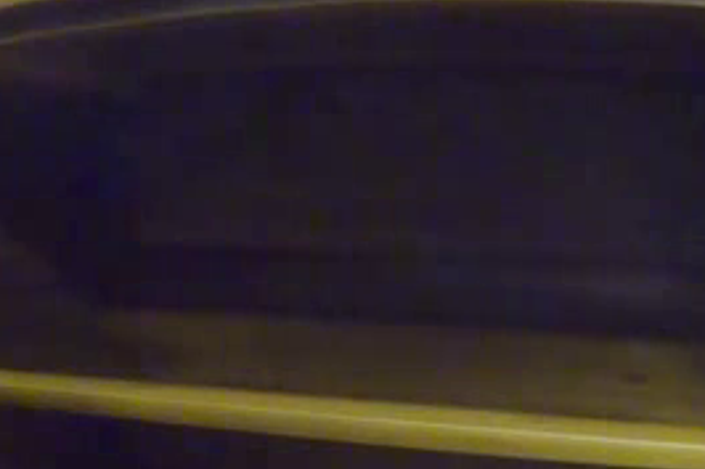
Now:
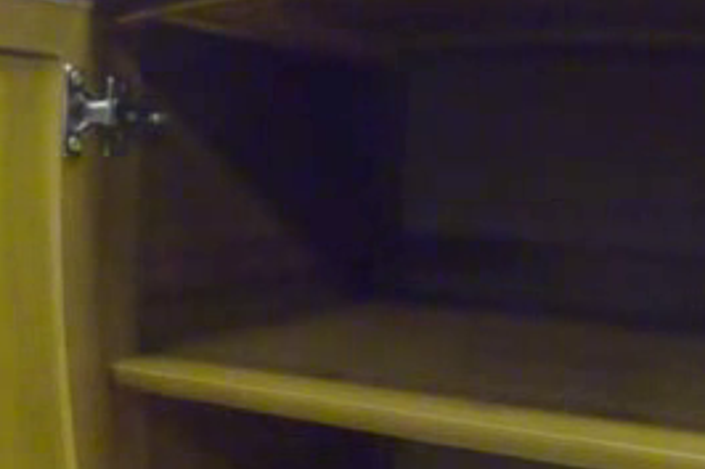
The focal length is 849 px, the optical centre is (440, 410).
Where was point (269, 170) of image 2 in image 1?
[3, 194]
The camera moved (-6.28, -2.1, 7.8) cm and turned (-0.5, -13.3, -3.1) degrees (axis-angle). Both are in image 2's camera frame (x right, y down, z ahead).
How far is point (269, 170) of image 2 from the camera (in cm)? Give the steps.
In image 1: (3, 194)
Lens distortion: too large to triangulate
Depth by eye ≈ 49.9 cm
